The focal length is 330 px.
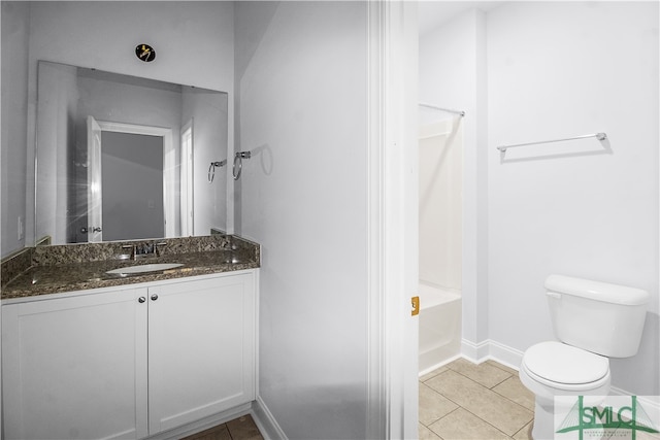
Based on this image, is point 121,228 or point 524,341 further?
point 524,341

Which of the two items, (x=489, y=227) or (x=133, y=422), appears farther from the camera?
(x=489, y=227)

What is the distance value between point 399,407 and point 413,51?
1035 mm

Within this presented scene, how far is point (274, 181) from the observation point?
1629mm

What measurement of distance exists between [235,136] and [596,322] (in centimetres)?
237

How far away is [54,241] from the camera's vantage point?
5.74 ft

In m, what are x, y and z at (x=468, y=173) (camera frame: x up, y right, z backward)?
(0.35, 1.04, -2.50)

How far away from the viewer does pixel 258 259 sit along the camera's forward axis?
6.04ft

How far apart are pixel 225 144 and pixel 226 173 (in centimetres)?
19

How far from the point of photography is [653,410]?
1.77 m

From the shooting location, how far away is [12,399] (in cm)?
132

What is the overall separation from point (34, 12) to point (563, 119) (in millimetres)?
3017

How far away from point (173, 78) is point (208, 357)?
1.65 m

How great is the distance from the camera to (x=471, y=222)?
2.48 meters

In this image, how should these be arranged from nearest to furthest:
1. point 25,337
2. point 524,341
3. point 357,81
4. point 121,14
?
point 357,81 → point 25,337 → point 121,14 → point 524,341

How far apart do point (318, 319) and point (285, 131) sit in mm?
839

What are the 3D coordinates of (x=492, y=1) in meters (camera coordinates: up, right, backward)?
(1.54, 1.15, -2.36)

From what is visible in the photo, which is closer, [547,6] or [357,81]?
[357,81]

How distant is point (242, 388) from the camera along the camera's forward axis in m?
1.84

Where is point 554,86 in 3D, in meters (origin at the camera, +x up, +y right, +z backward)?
(0.86, 1.44, -2.14)

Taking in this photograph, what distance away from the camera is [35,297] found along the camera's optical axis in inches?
52.4

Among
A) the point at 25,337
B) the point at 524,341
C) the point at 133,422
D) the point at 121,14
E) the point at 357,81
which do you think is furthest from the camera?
the point at 524,341

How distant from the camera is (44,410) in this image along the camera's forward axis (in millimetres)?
1382
